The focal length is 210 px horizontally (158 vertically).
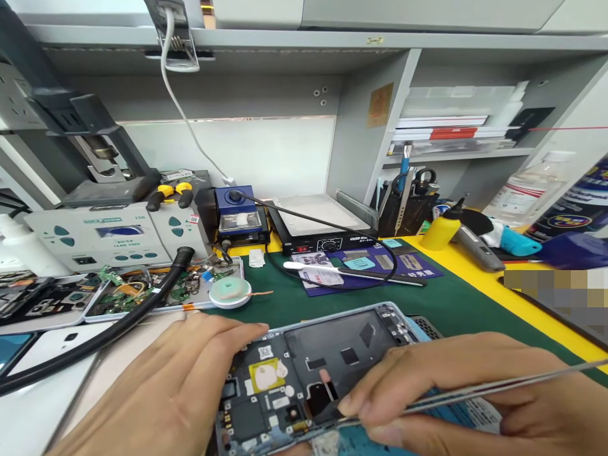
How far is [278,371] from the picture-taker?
143mm

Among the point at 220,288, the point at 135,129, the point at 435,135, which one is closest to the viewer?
the point at 220,288

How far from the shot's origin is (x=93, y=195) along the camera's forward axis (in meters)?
0.230

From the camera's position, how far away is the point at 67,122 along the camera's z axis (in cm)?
20.1

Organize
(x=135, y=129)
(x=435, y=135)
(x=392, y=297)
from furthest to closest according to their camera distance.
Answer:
(x=135, y=129) > (x=435, y=135) > (x=392, y=297)

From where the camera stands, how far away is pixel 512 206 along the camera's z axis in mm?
456

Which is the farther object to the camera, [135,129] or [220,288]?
[135,129]

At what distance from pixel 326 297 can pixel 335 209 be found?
220mm

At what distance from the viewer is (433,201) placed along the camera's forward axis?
0.394m

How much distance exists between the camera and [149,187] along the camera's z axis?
0.934 feet

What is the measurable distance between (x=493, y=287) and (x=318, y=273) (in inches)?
9.49

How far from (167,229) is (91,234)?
0.297 ft

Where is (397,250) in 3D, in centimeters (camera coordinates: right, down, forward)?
(14.9, 5.1, 37.4)

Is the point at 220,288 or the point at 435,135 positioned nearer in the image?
the point at 220,288

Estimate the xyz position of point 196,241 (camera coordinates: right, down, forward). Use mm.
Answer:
(-150, 25, 277)

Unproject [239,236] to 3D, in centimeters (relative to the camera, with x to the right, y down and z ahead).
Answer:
(-11.6, 2.0, 36.3)

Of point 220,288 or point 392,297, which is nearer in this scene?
point 220,288

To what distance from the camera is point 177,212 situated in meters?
0.248

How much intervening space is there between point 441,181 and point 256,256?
55.5 centimetres

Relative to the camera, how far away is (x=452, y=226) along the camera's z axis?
364mm

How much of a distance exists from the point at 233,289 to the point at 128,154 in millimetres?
265

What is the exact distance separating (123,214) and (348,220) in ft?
1.062

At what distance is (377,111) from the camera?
1.134 feet
